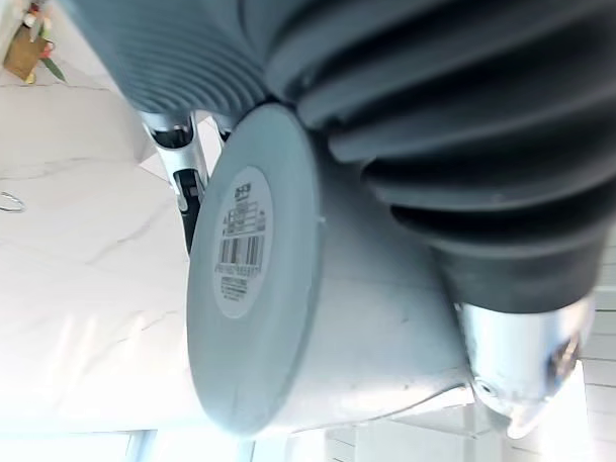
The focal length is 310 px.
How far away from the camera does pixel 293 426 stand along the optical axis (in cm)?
6.3

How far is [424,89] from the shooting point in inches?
1.93

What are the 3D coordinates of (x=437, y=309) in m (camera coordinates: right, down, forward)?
(0.032, 0.020, 0.075)

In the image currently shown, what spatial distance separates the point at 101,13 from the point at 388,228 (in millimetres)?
74

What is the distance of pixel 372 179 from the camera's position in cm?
6.4

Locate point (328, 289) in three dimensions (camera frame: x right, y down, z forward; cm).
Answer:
(0.4, 1.2, 6.2)

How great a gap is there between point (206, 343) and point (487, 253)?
80mm

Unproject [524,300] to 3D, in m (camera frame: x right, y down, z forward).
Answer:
(0.044, 0.014, 0.060)

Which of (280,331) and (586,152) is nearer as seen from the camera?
(586,152)

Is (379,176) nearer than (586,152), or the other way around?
(586,152)

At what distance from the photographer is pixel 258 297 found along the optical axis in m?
0.075

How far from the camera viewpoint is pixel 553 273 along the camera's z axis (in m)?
0.057

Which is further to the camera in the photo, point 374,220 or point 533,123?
point 374,220

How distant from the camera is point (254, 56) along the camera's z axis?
0.217ft

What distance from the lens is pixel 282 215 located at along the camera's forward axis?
72 mm

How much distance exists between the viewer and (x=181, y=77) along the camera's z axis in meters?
0.080

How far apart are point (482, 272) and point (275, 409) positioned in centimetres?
5.1

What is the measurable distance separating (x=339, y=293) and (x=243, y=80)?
0.188 feet

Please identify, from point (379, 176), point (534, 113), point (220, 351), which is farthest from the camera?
point (220, 351)

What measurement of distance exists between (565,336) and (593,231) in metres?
0.031

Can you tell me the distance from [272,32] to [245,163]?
0.127 feet

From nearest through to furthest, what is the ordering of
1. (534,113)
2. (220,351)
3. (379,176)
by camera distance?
(534,113) → (379,176) → (220,351)

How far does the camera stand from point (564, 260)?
5.6 centimetres
